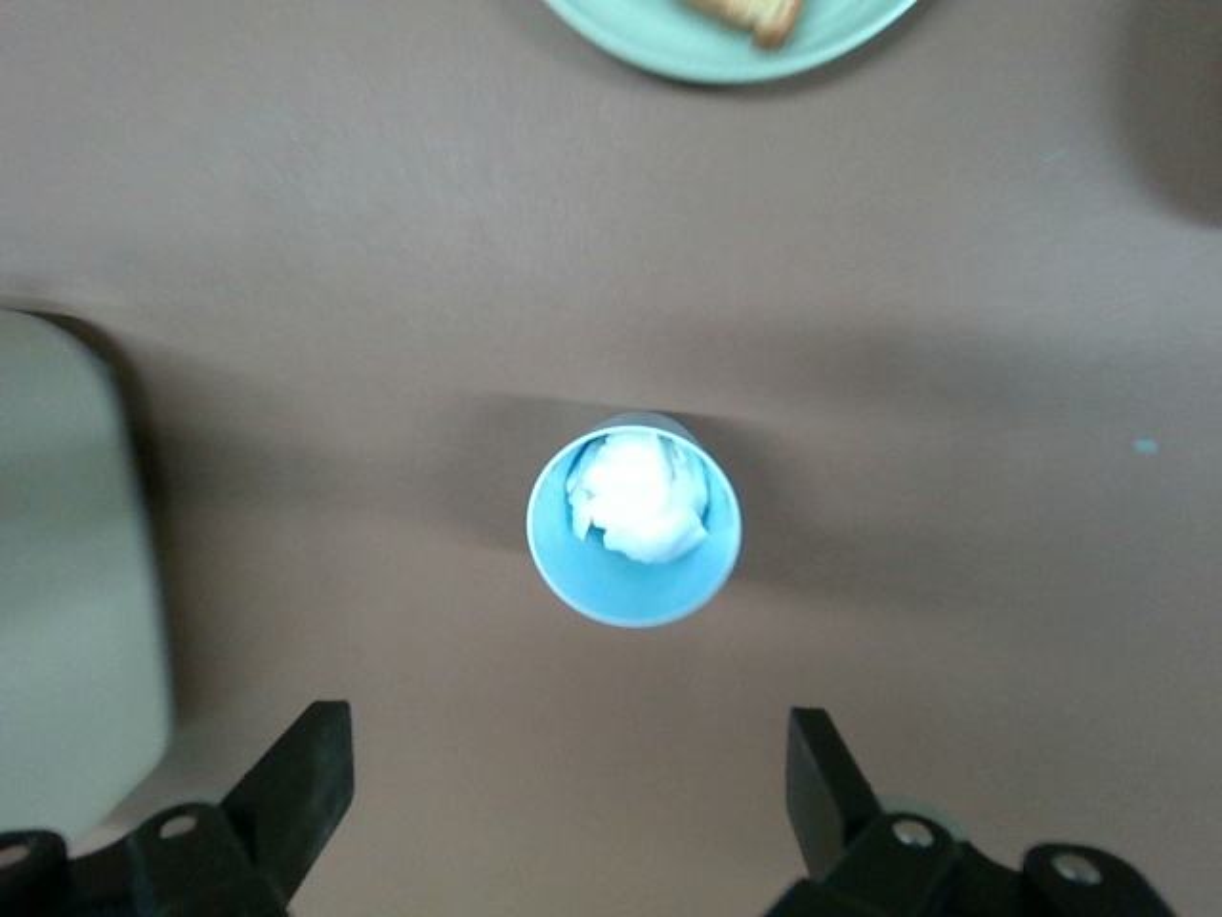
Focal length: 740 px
**Could you tell me whether the cup would fit into a gap 100 millimetres wide?
[1] No
[2] Yes**
[2] Yes

**What depth does the camera see the cup at?
[1] 74 millimetres
[2] 148 millimetres
[3] 295 millimetres
[4] 37 millimetres**
[3] 295 millimetres

